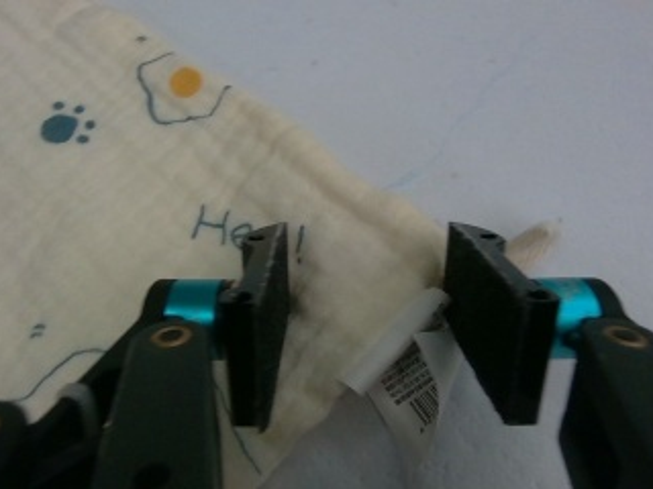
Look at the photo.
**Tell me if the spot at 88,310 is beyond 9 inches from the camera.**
no

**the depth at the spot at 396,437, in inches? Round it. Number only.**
4

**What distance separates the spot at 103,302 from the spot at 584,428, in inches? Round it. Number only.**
4

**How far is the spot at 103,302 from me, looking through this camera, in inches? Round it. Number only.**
4

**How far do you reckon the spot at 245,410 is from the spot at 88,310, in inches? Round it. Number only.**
2

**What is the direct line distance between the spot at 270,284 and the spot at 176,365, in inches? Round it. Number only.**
1

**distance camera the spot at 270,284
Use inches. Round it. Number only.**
3

